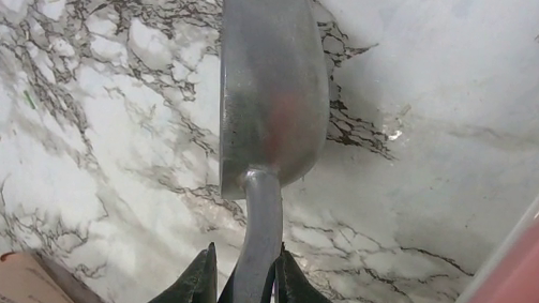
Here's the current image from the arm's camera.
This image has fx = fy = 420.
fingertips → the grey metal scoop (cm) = 6.3
